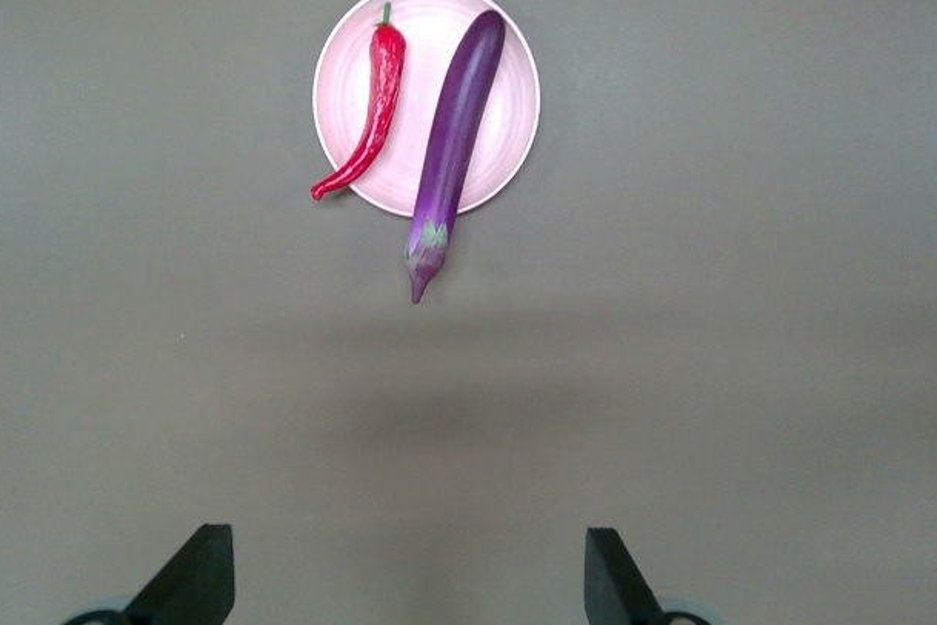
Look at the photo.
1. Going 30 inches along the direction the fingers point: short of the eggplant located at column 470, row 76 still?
no
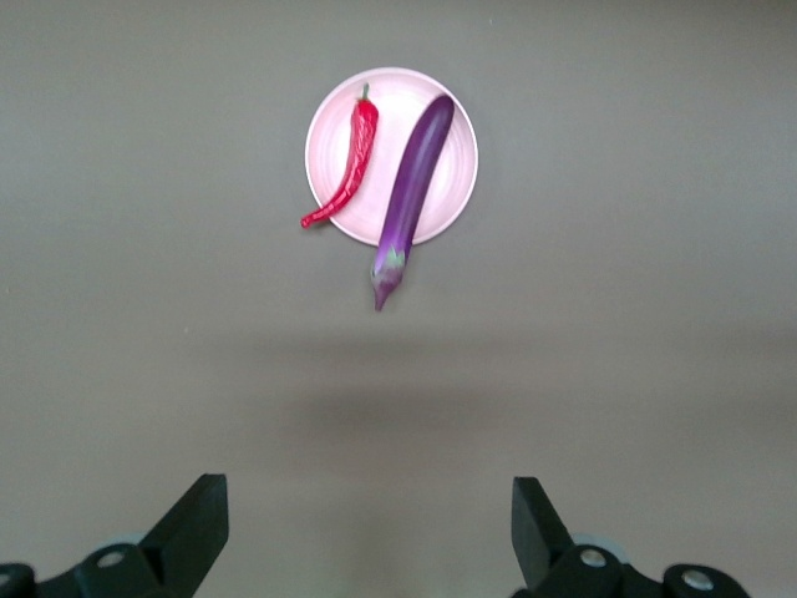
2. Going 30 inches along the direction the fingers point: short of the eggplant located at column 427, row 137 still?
no
